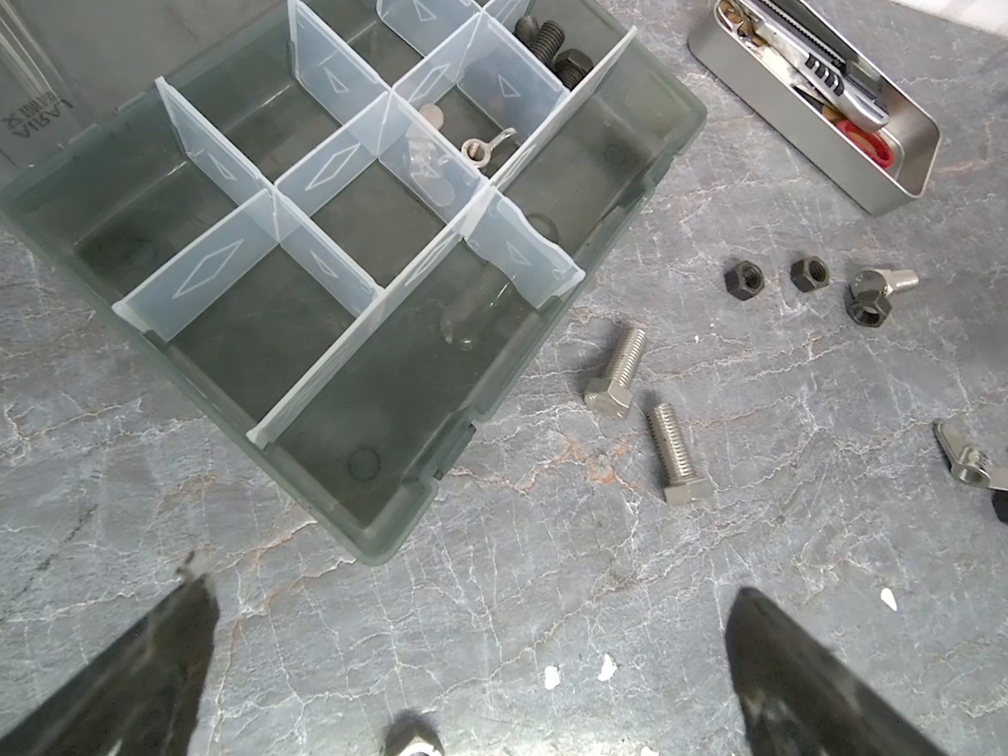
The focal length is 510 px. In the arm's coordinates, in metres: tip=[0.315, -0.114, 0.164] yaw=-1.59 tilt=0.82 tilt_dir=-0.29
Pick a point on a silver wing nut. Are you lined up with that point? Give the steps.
Silver wing nut: pixel (486, 147)
Spot straight below the gripper: (383, 552)
Offset right in the picture ≈ 0.052 m
Offset up in the picture ≈ 0.196 m
Picture right, in the arm's axes = (cos(yaw), sin(yaw)) = (cos(-1.59), sin(-1.59)) = (-0.019, -1.000)
Picture up, in the arm's axes = (-sin(yaw), cos(yaw)) = (1.000, -0.019)
Move = offset right × picture right + offset up × picture up = 0.052 × (-0.019, -1.000) + 0.196 × (1.000, -0.019) = (0.195, -0.056) m
Target = tip + move = (0.315, -0.114) + (0.195, -0.056) = (0.510, -0.170) m
Distance to move = √(0.195² + (-0.056)²) = 0.203 m
Lined up (within 0.02 m)? 0.203 ≥ 0.02, so no
